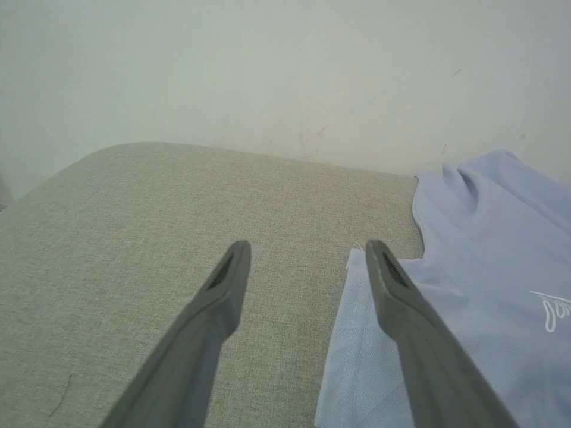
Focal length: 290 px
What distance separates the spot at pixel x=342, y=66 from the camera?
Approximately 45.9 cm.
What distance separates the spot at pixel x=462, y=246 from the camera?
Approximately 25.4 cm.
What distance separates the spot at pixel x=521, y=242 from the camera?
Approximately 26.4 cm.
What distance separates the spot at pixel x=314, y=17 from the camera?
Approximately 42.6 cm.
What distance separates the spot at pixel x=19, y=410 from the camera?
Approximately 16.4 cm.
